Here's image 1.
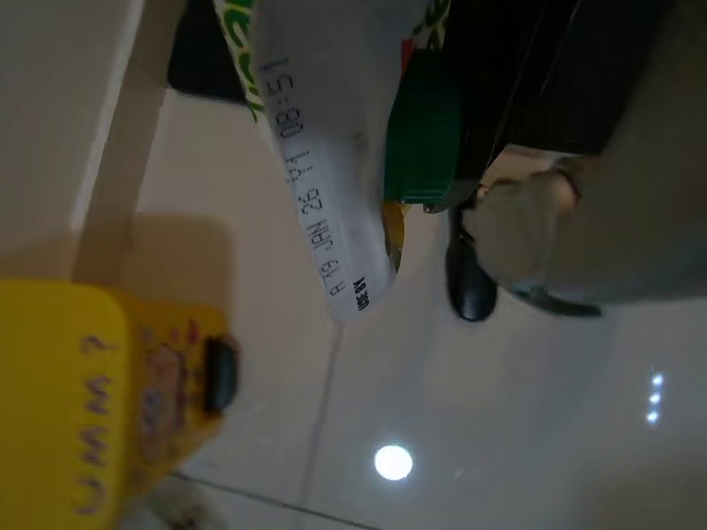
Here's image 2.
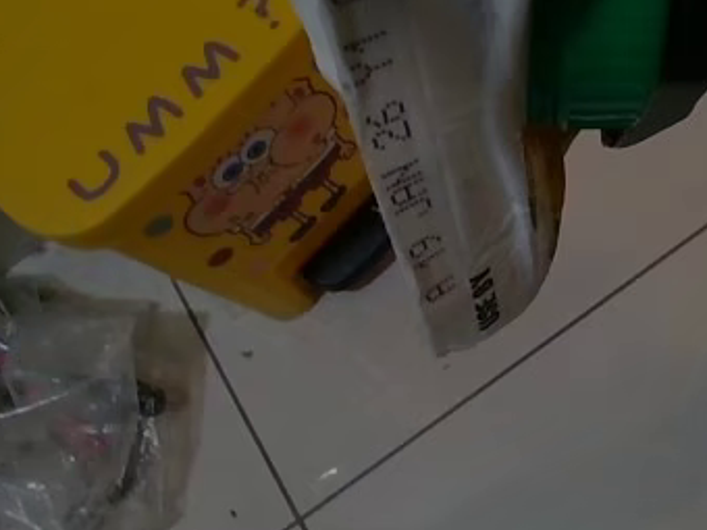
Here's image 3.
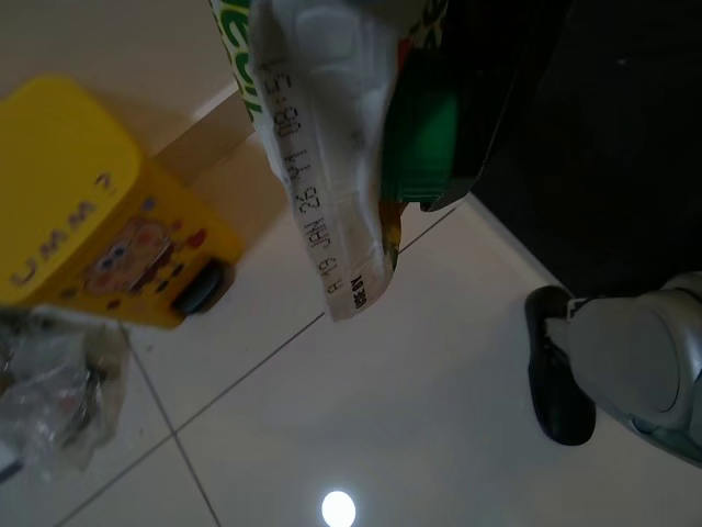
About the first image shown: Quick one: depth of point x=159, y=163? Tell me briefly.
Point x=159, y=163 sits about 61.5 cm away.
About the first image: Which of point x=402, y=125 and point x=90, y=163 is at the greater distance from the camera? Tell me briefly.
Probably point x=90, y=163.
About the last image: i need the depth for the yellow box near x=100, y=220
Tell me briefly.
It's roughly 41.6 cm from the lens.
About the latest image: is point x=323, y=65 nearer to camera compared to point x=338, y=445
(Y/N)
Y.
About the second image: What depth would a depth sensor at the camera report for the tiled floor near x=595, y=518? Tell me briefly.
61.1 cm, roughly.
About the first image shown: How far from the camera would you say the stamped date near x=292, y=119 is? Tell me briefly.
Around 7.2 cm.
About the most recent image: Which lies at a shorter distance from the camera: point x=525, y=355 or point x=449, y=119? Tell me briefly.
Pretty sure it's point x=449, y=119.
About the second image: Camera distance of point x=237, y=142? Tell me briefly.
Roughly 46.6 cm.
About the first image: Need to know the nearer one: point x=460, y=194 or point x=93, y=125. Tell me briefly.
Point x=460, y=194 is closest.
